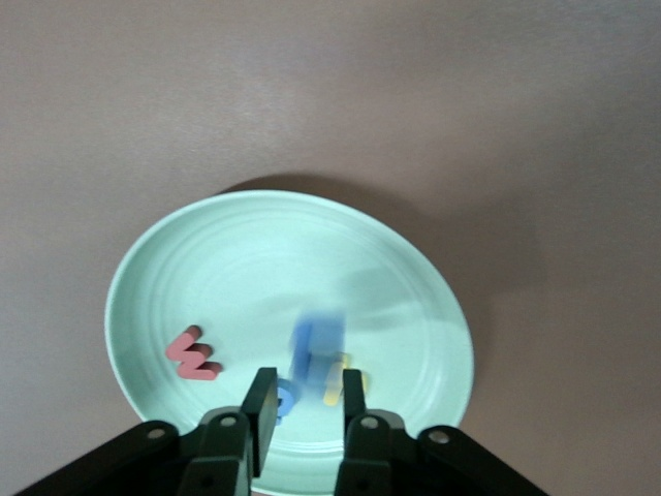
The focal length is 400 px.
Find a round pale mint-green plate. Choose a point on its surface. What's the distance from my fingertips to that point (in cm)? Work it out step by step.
Where the fingertips would meet: at (308, 403), depth ≈ 16.4 cm
Round pale mint-green plate: at (234, 264), depth ≈ 21.9 cm
Forward = object depth − fingertip depth = 21.9 − 16.4 = 5.5 cm
Right of the fingertips ≈ -4.4 cm
Down from the fingertips ≈ -5.6 cm
Distance = √(forward² + right² + down²) = √(5.5² + (-4.4)² + (-5.6)²) = 9.0 cm
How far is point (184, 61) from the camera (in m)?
0.188
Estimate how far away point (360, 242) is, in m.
0.198
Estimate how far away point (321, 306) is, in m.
0.223
